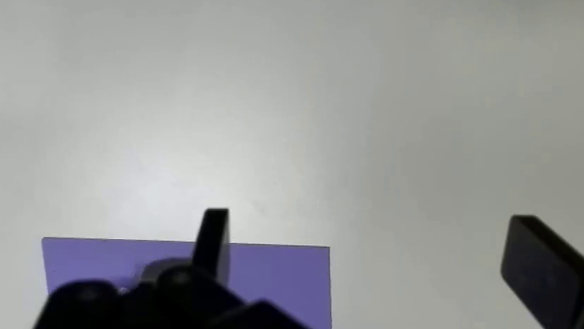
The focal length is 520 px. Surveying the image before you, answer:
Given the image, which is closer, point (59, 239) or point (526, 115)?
point (526, 115)

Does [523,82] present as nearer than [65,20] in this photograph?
Yes

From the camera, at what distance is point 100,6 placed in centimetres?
51.5

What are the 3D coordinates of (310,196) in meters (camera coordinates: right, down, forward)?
(0.019, 0.033, 0.529)

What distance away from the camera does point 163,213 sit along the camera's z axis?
552 mm

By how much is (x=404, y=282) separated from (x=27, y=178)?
0.425 m

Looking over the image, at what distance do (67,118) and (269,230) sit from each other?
246mm

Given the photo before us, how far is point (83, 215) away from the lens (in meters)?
0.564

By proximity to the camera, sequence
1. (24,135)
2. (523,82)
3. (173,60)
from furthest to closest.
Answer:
1. (24,135)
2. (173,60)
3. (523,82)

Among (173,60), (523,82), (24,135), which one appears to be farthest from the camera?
(24,135)

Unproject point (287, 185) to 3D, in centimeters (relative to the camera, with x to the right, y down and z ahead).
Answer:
(-0.5, 2.2, 53.0)

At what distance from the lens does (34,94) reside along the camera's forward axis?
0.542 m

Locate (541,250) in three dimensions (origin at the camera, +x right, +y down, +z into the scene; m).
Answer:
(0.067, 0.023, 0.141)

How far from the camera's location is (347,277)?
21.37 inches

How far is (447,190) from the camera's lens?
0.513 metres

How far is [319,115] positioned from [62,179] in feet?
0.949

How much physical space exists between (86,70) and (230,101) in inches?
6.09

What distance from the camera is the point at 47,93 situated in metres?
0.540

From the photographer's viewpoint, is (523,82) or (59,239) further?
(59,239)

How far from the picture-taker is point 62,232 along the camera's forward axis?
1.874ft

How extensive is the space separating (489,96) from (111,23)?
0.375 m

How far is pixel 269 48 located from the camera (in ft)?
1.654

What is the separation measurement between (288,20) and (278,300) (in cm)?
29.2
